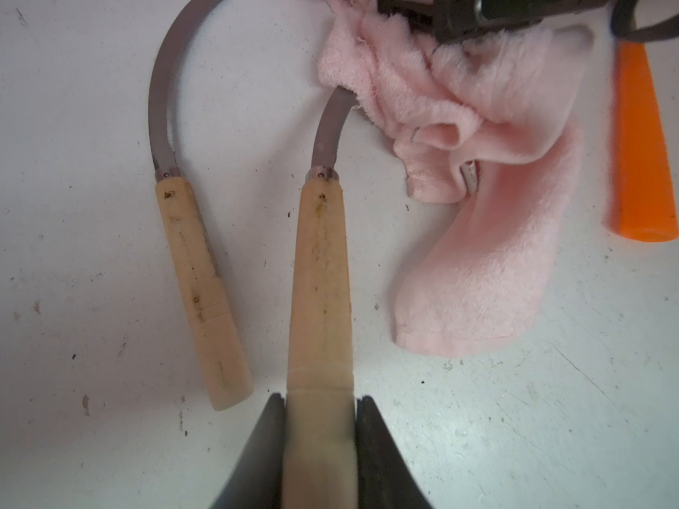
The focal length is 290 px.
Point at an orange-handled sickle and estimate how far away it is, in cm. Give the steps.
Location: (644, 193)
Edges: (645, 53), (645, 241)
Size in the image = 241 - 53 = 188 px
True size ≈ 13.1 cm
Depth = focal length · true size / size in the image = 290 · 13.1 / 188 = 20.2 cm
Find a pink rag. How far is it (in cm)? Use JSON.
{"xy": [474, 99], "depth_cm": 13.2}
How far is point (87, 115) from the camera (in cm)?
19.5
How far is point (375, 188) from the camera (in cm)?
19.1
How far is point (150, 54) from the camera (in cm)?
20.4
